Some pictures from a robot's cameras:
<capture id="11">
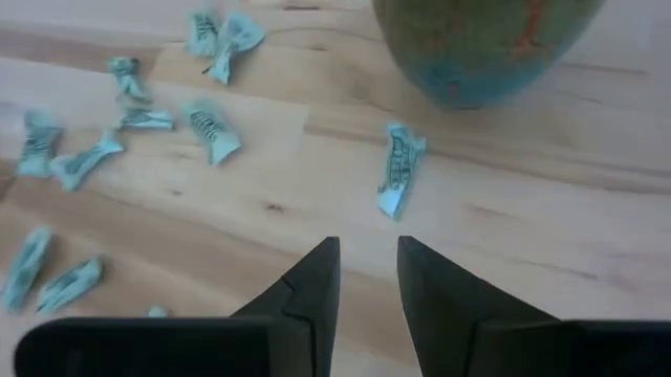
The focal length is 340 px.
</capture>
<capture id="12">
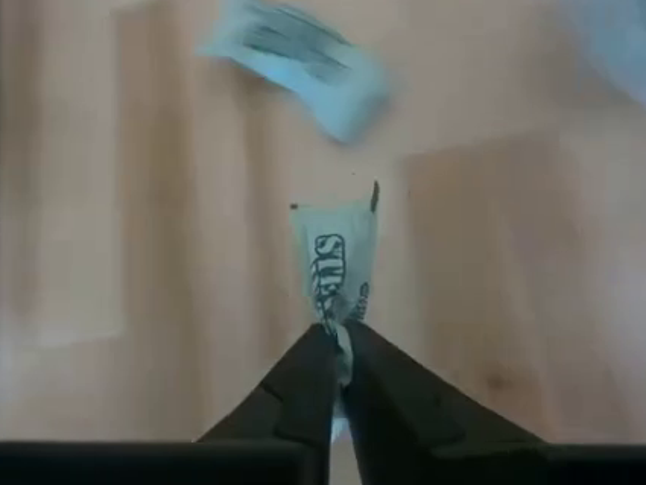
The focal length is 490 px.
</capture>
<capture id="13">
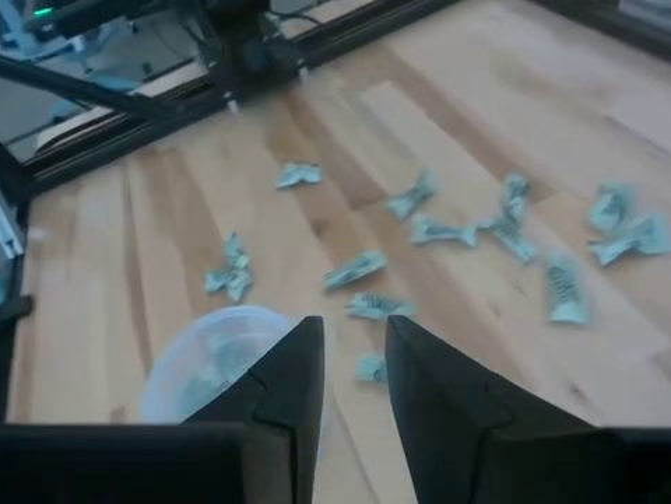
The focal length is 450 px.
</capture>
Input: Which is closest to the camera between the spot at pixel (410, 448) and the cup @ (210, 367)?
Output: The spot at pixel (410, 448)
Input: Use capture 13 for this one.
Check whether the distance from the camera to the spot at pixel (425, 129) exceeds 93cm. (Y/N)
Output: N
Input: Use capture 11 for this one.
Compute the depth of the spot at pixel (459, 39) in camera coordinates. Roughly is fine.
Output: ~13cm
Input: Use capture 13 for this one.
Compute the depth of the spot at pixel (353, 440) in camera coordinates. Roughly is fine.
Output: ~31cm
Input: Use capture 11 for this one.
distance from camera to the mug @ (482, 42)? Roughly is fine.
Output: ~13cm
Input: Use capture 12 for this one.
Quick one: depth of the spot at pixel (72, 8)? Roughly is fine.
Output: ~18cm
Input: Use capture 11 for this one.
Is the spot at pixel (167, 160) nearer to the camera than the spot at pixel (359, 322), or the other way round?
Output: The spot at pixel (359, 322)
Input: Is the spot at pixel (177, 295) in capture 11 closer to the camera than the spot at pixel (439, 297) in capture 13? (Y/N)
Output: Y
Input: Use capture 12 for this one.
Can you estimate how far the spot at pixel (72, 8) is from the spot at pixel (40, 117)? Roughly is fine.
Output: ~4cm
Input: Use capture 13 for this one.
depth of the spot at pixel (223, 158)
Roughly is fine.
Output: ~56cm
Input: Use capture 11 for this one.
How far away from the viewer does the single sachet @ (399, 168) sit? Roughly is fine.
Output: ~19cm
